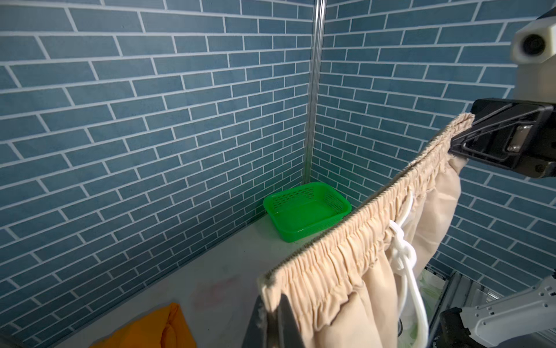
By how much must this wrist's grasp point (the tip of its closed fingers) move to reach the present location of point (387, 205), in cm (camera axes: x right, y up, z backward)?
(9.5, 3.8, -6.3)

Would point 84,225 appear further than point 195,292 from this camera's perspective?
No

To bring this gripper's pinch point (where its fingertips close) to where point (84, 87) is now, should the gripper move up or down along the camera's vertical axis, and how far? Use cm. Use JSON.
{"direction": "up", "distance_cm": 25.6}

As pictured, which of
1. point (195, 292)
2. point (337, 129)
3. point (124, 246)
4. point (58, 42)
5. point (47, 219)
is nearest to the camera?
point (58, 42)

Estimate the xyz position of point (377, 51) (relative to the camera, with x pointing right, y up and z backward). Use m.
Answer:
(0.361, 0.436, -0.664)

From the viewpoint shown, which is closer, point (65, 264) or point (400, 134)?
point (65, 264)

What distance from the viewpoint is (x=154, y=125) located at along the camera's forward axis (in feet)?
1.764

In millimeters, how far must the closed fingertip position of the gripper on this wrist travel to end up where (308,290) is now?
22

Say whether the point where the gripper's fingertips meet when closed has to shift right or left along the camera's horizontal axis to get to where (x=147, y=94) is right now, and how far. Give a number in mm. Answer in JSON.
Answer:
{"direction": "left", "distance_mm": 316}

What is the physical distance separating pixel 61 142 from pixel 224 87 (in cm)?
42.1

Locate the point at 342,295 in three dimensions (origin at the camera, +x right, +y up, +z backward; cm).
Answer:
(4.2, -5.9, -11.5)

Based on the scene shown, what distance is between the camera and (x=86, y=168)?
1.562ft

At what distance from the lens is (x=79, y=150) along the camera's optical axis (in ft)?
1.490

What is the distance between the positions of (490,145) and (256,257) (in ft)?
2.429

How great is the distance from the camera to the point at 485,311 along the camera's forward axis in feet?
1.384

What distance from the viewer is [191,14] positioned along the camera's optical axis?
492mm

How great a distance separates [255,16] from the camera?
0.598m

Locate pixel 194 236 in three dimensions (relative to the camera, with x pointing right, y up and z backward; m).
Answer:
(-0.311, -0.181, -0.791)

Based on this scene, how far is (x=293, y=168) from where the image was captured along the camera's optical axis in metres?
1.079

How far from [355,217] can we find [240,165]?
71.0 cm

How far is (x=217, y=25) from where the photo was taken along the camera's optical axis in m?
0.541

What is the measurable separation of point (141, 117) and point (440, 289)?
1.073 m

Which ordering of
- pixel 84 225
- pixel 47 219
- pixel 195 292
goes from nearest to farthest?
pixel 47 219
pixel 84 225
pixel 195 292

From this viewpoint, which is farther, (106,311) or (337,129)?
(337,129)

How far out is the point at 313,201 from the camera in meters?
1.069

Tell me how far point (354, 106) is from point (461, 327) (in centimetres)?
70.8

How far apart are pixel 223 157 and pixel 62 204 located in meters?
0.443
